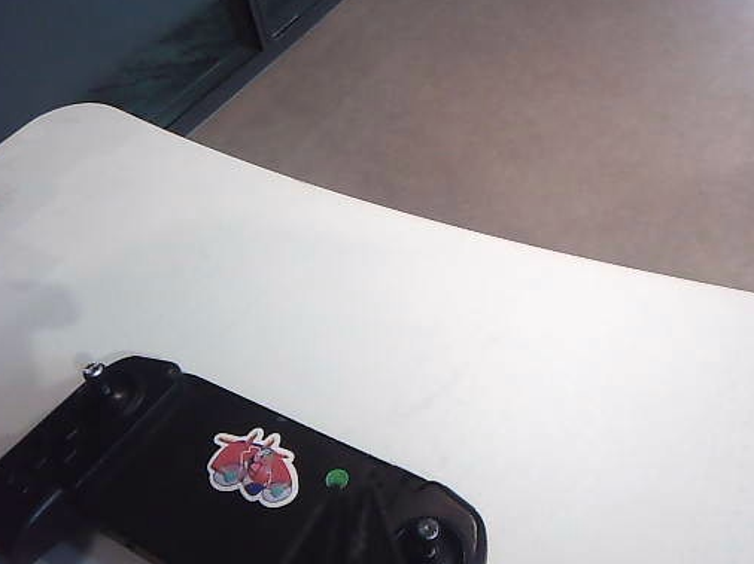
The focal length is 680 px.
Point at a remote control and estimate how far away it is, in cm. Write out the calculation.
Position in the image: (158, 469)
Edges: (9, 449), (486, 541)
Span in pixels = √((486 - 9)² + (541 - 449)²) = 486 px
Physical span ≈ 22.0 cm
Depth = focal length × physical span / span in pixels = 680 × 22.0 / 486 = 30.8 cm
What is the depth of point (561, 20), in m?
1.946
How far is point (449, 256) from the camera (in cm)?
41.7
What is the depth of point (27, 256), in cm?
45.1
